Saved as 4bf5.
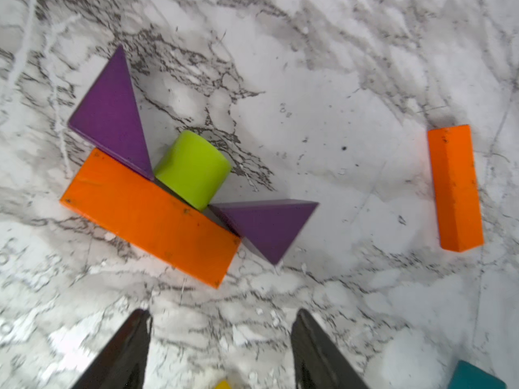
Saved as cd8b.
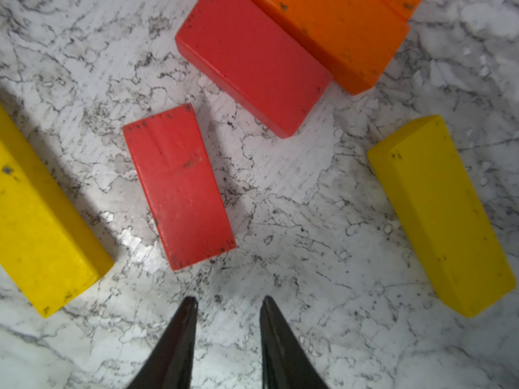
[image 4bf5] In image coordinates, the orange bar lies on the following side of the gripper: left.
